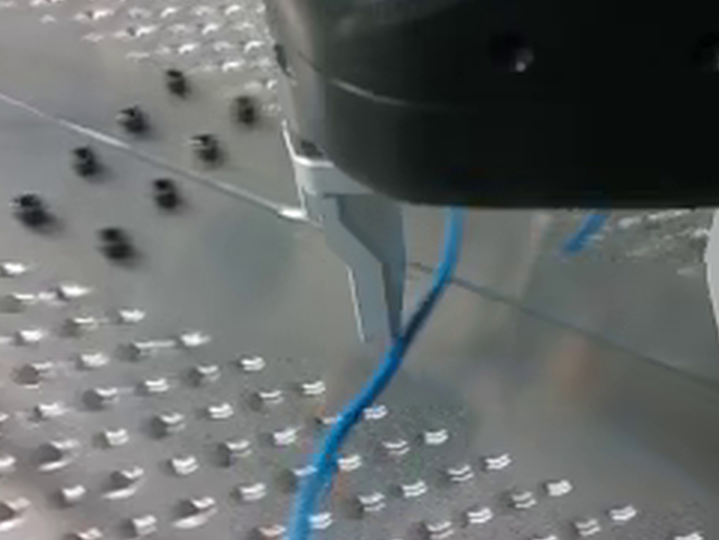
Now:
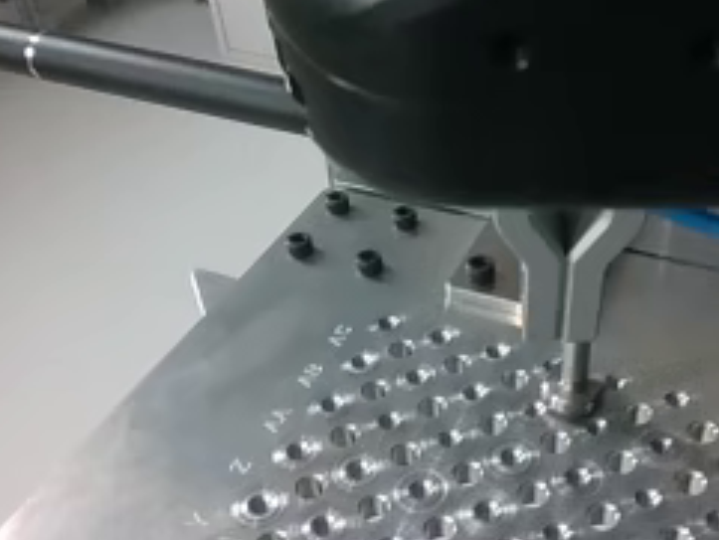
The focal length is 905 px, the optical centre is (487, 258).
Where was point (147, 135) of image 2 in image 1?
out of view
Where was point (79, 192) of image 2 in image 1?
out of view
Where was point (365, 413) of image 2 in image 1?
out of view
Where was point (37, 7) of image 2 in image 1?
out of view
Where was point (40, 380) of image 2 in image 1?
out of view
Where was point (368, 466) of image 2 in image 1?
out of view
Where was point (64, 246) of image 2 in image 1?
out of view
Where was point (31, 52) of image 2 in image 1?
out of view
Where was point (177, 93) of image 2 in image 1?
out of view
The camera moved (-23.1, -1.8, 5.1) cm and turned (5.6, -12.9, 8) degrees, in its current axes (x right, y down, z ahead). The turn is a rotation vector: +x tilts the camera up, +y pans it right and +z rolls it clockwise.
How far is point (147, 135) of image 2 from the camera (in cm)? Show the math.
Same point in image 1: out of view, so can't triangulate
Estimated depth: about 174.4 cm
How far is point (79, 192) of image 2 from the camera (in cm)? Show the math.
Same point in image 1: out of view, so can't triangulate
Estimated depth: about 160.2 cm
